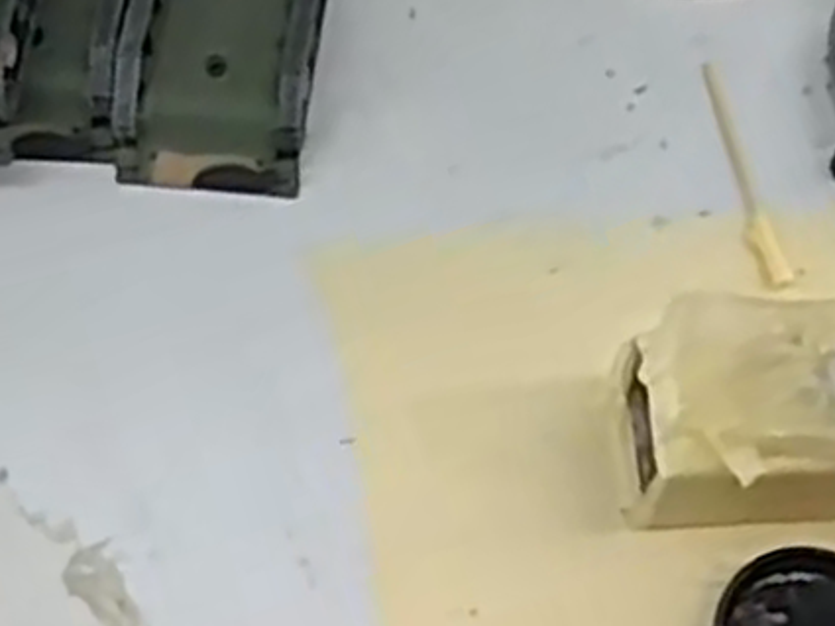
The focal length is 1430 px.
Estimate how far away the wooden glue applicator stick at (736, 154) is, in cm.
32.3
